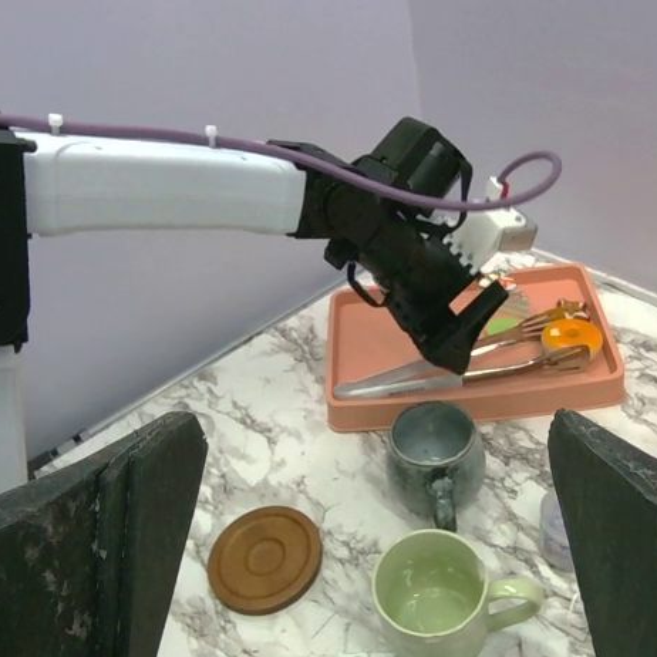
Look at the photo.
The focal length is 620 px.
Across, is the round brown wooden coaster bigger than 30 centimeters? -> no
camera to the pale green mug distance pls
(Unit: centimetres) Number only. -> 52.2
